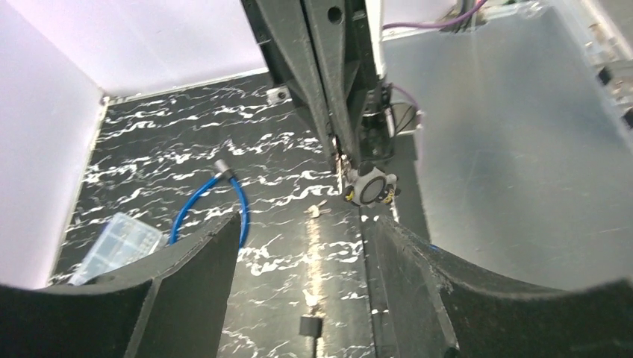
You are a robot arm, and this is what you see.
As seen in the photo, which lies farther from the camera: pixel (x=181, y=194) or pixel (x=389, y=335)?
In terms of distance to the camera, between pixel (x=181, y=194) and pixel (x=389, y=335) the larger belongs to pixel (x=181, y=194).
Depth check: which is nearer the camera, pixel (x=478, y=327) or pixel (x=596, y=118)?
For pixel (x=478, y=327) versus pixel (x=596, y=118), closer to the camera is pixel (x=478, y=327).
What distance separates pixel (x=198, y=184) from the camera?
Looking through the camera, pixel (x=198, y=184) is about 748 mm away.
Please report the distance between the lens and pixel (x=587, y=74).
Measured from the camera, pixel (x=587, y=74) is 660 mm away.
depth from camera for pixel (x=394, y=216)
In camera coordinates, pixel (x=394, y=216) has a depth of 612 mm.
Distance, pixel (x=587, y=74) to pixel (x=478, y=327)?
Taking depth into account, pixel (x=587, y=74) and pixel (x=478, y=327) are 849 mm apart.
